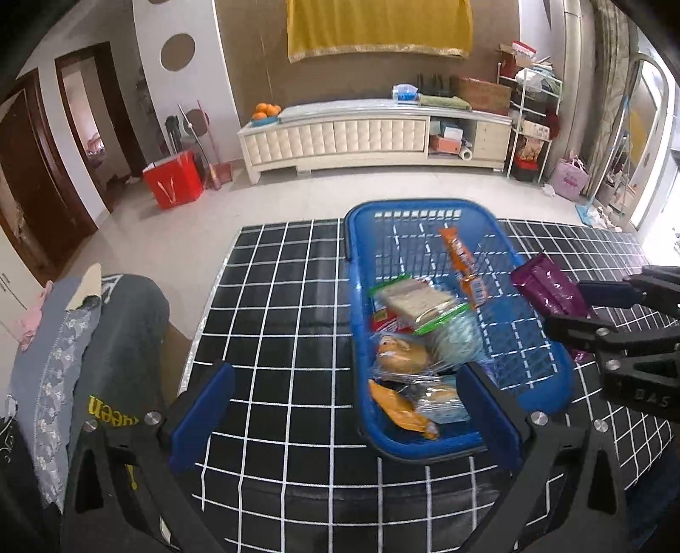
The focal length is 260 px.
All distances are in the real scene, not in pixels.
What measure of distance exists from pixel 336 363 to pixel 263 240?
0.27 meters

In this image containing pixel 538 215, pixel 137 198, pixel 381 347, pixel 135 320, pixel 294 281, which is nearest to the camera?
pixel 381 347

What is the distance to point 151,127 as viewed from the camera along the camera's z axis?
1957 millimetres

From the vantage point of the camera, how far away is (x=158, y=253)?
1.22 meters

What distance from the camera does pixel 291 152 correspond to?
1396mm

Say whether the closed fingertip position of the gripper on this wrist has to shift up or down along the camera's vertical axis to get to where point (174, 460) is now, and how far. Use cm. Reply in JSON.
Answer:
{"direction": "down", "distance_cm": 1.7}

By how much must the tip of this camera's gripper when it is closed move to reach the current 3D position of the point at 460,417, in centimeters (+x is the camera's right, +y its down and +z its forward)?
(10.4, 8.2, 6.4)

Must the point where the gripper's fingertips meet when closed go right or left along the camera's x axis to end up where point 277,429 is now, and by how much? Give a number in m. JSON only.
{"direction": "left", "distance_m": 0.075}

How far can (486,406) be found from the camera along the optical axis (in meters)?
0.08

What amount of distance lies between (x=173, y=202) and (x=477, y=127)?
207.1 centimetres

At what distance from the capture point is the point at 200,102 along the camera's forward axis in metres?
1.29

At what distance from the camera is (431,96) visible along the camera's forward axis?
115.9 cm

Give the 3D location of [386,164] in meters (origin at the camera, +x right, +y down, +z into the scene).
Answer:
(0.260, -0.739, 1.464)

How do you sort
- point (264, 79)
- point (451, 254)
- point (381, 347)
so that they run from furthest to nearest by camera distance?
1. point (264, 79)
2. point (451, 254)
3. point (381, 347)

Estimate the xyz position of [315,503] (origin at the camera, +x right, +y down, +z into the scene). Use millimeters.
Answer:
(-29, 221, 195)

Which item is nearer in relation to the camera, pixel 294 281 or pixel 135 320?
pixel 294 281

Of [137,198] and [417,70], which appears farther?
[137,198]

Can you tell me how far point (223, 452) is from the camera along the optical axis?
9.14 inches

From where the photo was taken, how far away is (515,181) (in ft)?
4.56

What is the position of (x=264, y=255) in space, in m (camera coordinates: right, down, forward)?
(-0.140, -0.053, 0.437)

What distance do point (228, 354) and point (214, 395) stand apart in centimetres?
26.0

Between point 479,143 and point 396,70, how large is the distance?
0.71 metres

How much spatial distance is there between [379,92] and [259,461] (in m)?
1.87

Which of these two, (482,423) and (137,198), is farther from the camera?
(137,198)

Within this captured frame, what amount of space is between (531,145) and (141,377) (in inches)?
84.53

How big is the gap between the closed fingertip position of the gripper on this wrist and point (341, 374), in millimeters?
176

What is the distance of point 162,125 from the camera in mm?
1341
